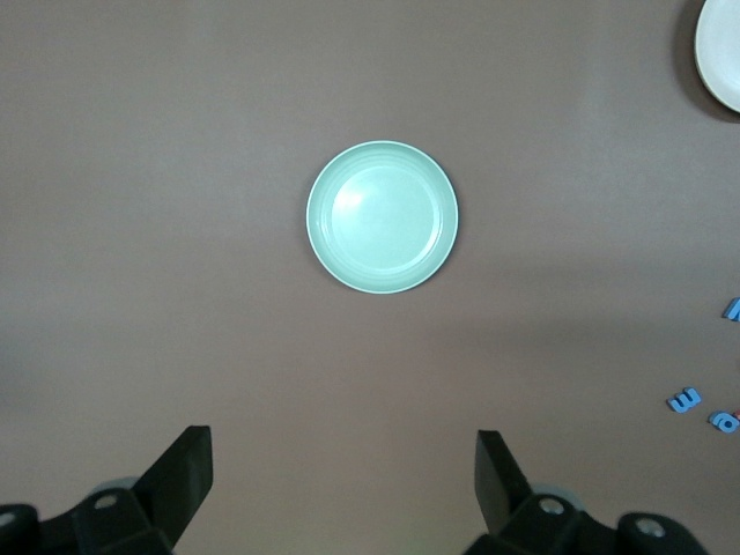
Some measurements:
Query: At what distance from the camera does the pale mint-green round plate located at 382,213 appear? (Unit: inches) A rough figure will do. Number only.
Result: 24
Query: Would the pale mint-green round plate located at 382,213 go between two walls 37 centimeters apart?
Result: yes
